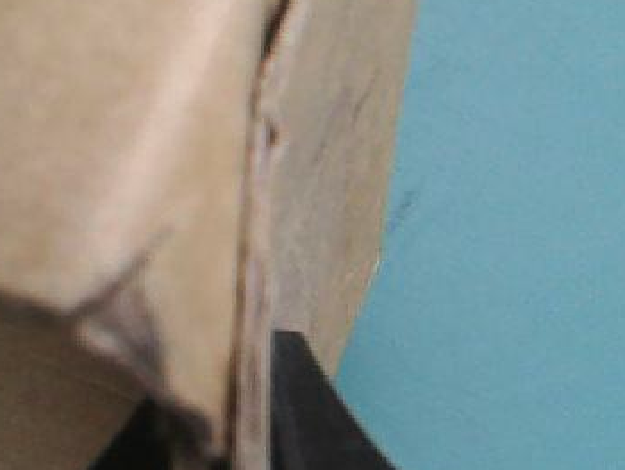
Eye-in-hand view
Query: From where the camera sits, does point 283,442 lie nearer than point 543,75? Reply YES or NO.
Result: YES
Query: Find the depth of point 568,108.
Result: 0.349 m
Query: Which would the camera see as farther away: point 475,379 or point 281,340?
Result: point 475,379
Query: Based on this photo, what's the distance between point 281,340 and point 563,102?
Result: 0.262 m
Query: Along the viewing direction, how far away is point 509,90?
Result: 0.347 m
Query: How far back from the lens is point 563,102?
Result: 0.349 m
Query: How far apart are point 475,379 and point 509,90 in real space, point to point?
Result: 0.111 m
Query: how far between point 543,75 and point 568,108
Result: 0.016 m
